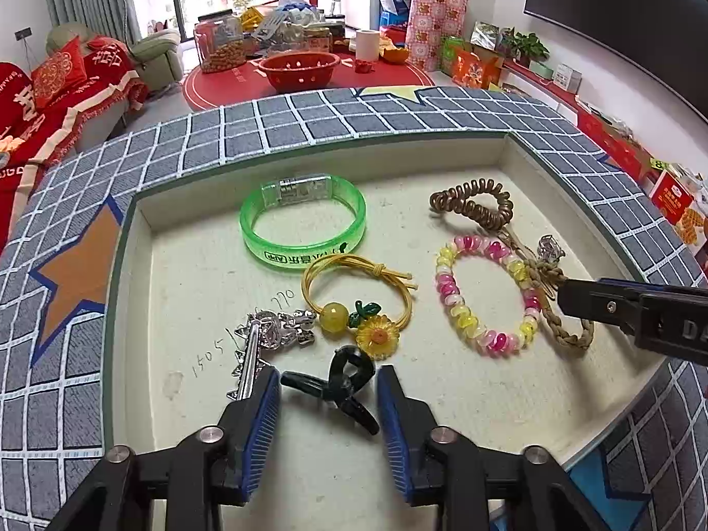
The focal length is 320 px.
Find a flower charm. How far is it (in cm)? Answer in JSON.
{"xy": [377, 337], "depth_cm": 13.8}
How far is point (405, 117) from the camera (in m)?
0.287
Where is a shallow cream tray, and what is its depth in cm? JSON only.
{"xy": [325, 514], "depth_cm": 10.5}
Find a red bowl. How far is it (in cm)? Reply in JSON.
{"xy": [291, 71], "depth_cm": 53.1}
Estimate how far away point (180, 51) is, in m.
1.684
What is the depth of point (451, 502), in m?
0.052
